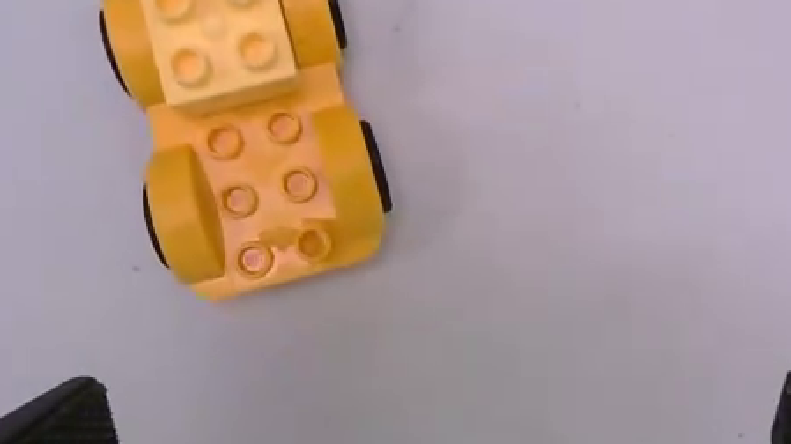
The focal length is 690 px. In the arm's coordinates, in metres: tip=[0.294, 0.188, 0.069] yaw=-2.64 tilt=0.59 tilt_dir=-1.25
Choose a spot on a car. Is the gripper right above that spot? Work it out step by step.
Car: pixel (245, 106)
Where the gripper would land: (400, 326)
Gap right in the image ≈ -0.041 m
Gap up in the image ≈ 0.060 m
Image right, in the arm's axes = (cos(yaw), sin(yaw)) = (cos(-2.64), sin(-2.64)) = (-0.877, -0.481)
Image up, in the arm's axes = (-sin(yaw), cos(yaw)) = (0.481, -0.877)
Move = gap right * image right + gap up * image up = -0.041 * (-0.877, -0.481) + 0.060 * (0.481, -0.877) = (0.065, -0.033) m
Goal = tip + move = (0.294, 0.188) + (0.065, -0.033) = (0.359, 0.155) m
Length of the move = sqrt(0.065^2 + (-0.033)^2) = 0.073 m
Lined up (within 0.02 m)? 0.073 >= 0.02, so no
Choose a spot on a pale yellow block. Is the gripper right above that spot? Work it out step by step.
Pale yellow block: pixel (219, 20)
Where the gripper would land: (400, 326)
Gap right in the image ≈ -0.045 m
Gap up in the image ≈ 0.077 m
Image right, in the arm's axes = (cos(yaw), sin(yaw)) = (cos(-2.64), sin(-2.64)) = (-0.877, -0.481)
Image up, in the arm's axes = (-sin(yaw), cos(yaw)) = (0.481, -0.877)
Move = gap right * image right + gap up * image up = -0.045 * (-0.877, -0.481) + 0.077 * (0.481, -0.877) = (0.077, -0.046) m
Goal = tip + move = (0.294, 0.188) + (0.077, -0.046) = (0.371, 0.142) m
Length of the move = sqrt(0.077^2 + (-0.046)^2) = 0.090 m
Lined up (within 0.02 m)? 0.090 >= 0.02, so no
